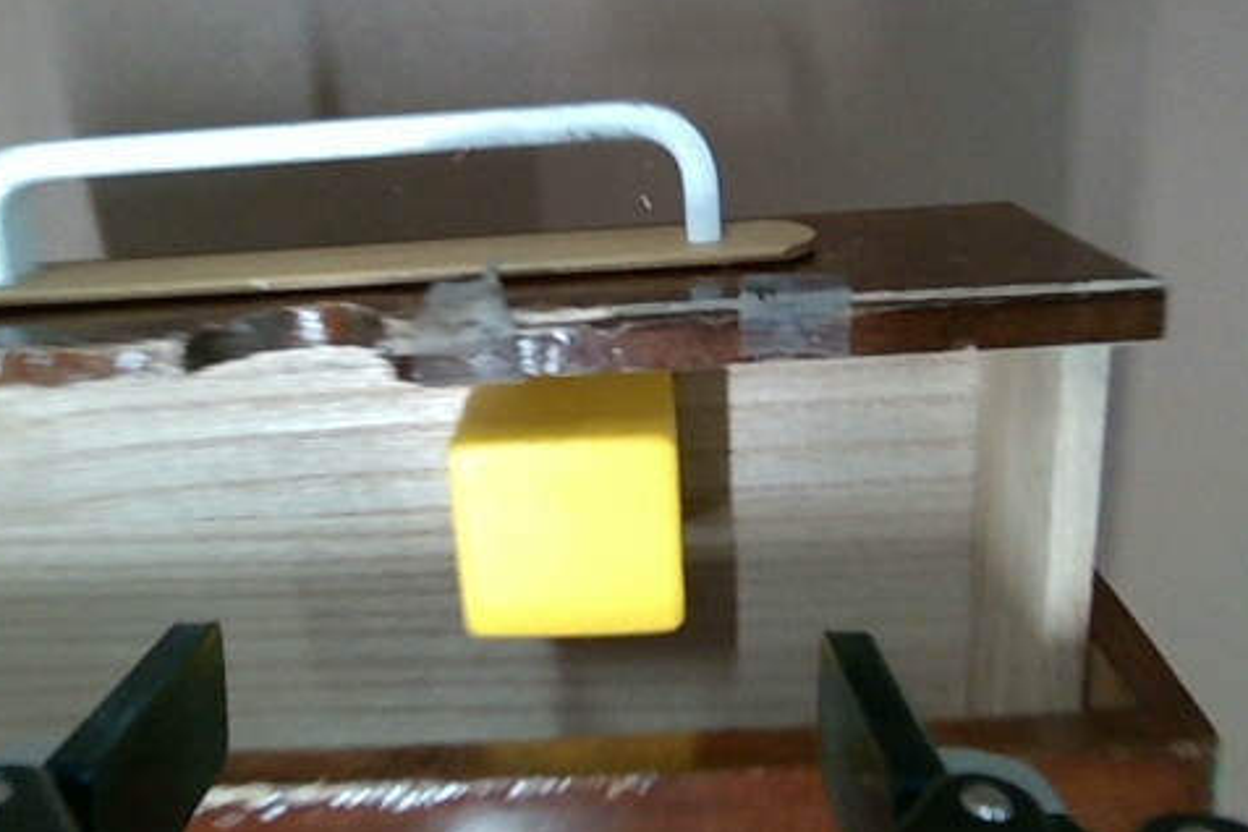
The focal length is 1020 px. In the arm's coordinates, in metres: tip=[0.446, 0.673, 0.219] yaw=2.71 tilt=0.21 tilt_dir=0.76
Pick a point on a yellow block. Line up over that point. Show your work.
Yellow block: at (566, 464)
Where the gripper would land: (568, 467)
Offset right in the picture ≈ 0.000 m
Offset up in the picture ≈ 0.000 m
Picture right, in the arm's axes = (cos(yaw), sin(yaw)) = (cos(2.71), sin(2.71)) = (-0.908, 0.418)
Picture up, in the arm's axes = (-sin(yaw), cos(yaw)) = (-0.418, -0.908)
Move = offset right × picture right + offset up × picture up = 0.000 × (-0.908, 0.418) + 0.000 × (-0.418, -0.908) = (0.000, 0.000) m
New position = tip + move = (0.446, 0.673) + (0.000, 0.000) = (0.446, 0.673) m
Distance to move = √(0.000² + 0.000²) = 0.000 m
Lined up already (within 0.02 m)? 0.000 < 0.02, so yes
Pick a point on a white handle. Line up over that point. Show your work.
White handle: at (1, 257)
Where the gripper would land: (568, 467)
Offset right in the picture ≈ -0.127 m
Offset up in the picture ≈ 0.045 m
Picture right, in the arm's axes = (cos(yaw), sin(yaw)) = (cos(2.71), sin(2.71)) = (-0.908, 0.418)
Picture up, in the arm's axes = (-sin(yaw), cos(yaw)) = (-0.418, -0.908)
Move = offset right × picture right + offset up × picture up = -0.127 × (-0.908, 0.418) + 0.045 × (-0.418, -0.908) = (0.097, -0.094) m
New position = tip + move = (0.446, 0.673) + (0.097, -0.094) = (0.543, 0.579) m
Distance to move = √(0.097² + (-0.094)²) = 0.135 m
Lined up already (within 0.02 m)? 0.135 ≥ 0.02, so no
